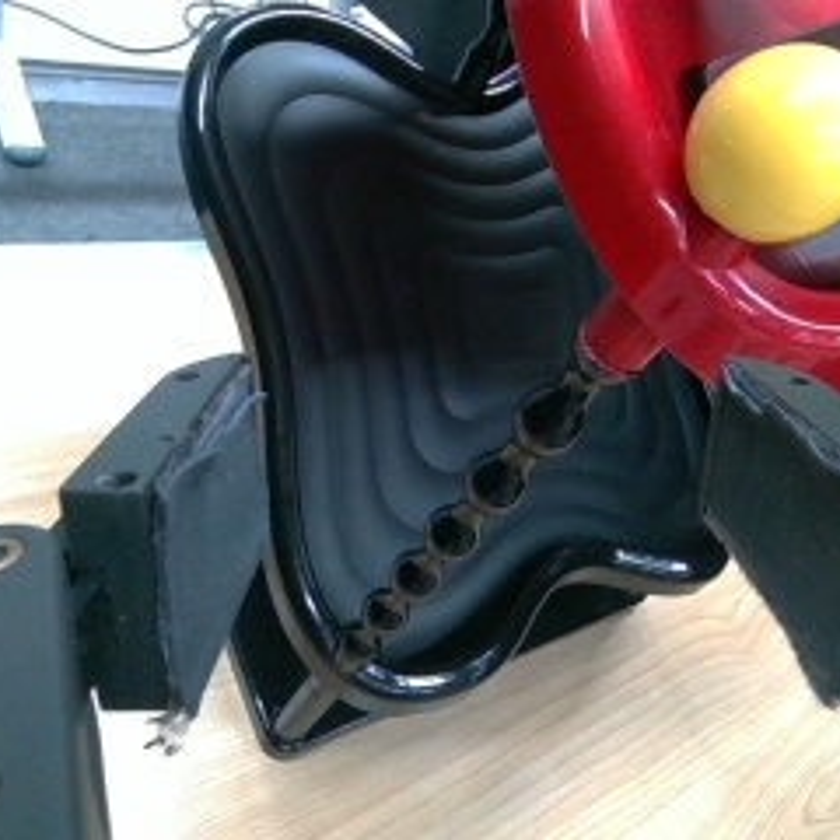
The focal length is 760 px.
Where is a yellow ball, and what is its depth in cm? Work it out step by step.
Pixel: (789, 120)
Edges: (746, 61), (828, 224)
Size in the image = sqrt((828 - 746)^2 + (224 - 61)^2) = 182 px
Real size: about 3.0 cm
Depth = focal length * real size / size in the image = 760 * 3.0 / 182 = 12.5 cm
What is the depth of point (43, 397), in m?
0.42
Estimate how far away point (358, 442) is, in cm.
32.6
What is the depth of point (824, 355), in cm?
15.1
